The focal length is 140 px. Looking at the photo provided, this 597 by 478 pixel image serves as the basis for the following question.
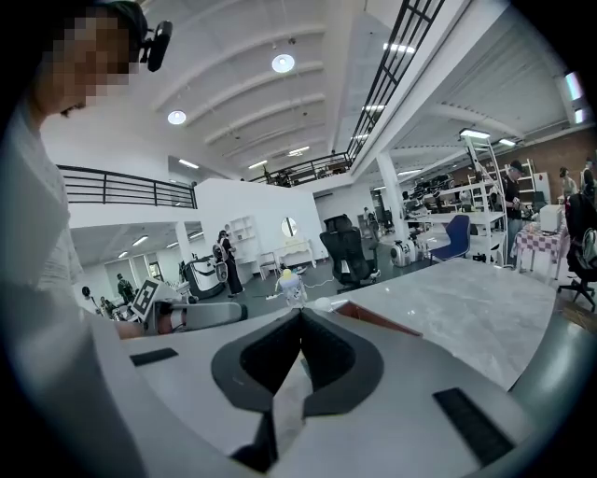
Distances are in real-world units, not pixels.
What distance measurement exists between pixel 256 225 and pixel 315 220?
1791 millimetres

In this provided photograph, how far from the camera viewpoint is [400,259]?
222.6cm

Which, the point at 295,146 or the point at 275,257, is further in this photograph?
the point at 295,146

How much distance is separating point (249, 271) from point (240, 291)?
99.4cm

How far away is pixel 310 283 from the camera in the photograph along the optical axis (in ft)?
9.69

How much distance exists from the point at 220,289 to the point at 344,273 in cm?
349.6

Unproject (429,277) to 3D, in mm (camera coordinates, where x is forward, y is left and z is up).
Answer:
(557, -651, -189)

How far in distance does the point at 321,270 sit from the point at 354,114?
744.8cm

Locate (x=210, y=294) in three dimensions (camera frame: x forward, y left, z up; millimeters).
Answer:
(3198, 2392, -1418)

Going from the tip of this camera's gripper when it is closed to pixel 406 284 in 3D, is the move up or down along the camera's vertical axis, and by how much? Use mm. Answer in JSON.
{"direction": "down", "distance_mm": 166}

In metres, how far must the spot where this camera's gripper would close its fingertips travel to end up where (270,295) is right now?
2.90

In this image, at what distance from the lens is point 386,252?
3.50 m

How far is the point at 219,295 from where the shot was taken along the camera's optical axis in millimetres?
3299

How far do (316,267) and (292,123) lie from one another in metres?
6.64

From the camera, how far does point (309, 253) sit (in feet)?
13.44

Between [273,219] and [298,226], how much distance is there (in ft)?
2.46

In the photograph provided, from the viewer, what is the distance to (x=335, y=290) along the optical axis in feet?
7.70

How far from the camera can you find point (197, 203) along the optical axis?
419.9cm

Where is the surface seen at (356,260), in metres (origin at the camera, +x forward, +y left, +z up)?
(1.578, -0.649, -0.238)

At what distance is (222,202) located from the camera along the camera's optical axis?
4088mm

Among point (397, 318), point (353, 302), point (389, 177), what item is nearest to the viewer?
point (353, 302)

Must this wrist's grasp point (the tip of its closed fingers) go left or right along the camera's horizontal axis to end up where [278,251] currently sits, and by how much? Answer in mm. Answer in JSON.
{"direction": "left", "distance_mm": 667}

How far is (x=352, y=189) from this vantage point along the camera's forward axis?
562.3 centimetres

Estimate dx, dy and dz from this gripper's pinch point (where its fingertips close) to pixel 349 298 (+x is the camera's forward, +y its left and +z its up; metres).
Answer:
(0.557, -0.249, -0.239)

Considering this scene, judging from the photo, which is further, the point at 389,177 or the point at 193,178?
the point at 193,178

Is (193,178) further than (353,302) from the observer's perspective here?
Yes

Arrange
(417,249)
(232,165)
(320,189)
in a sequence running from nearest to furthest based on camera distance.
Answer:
(417,249)
(320,189)
(232,165)
